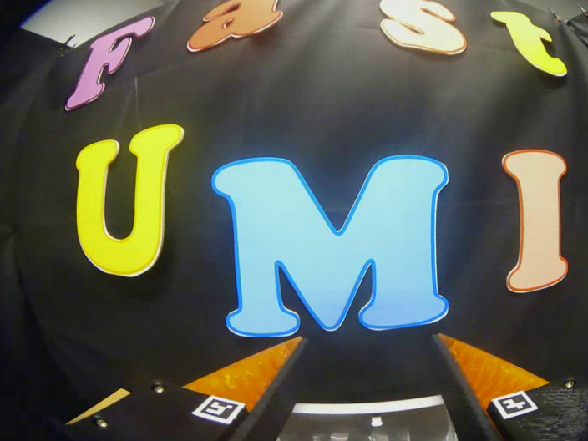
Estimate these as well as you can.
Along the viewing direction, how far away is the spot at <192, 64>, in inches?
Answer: 15.9 inches
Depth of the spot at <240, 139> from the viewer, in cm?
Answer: 38.6 centimeters
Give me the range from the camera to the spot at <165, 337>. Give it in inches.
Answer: 16.3 inches
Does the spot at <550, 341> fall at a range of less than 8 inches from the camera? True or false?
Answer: False
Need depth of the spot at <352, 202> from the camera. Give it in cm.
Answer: 35.4 centimeters
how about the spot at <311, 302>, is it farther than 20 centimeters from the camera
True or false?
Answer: True
